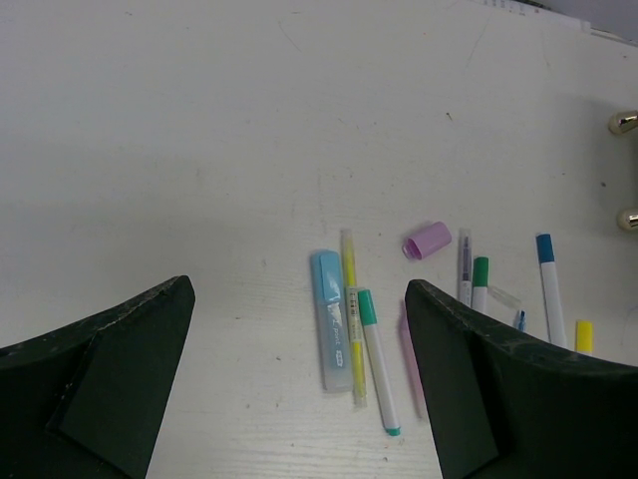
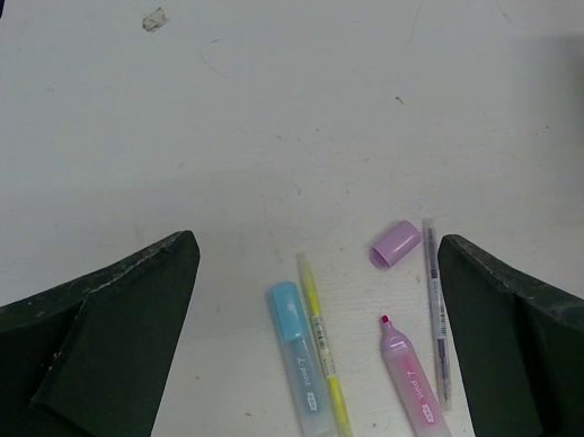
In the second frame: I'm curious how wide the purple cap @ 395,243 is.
0.023m
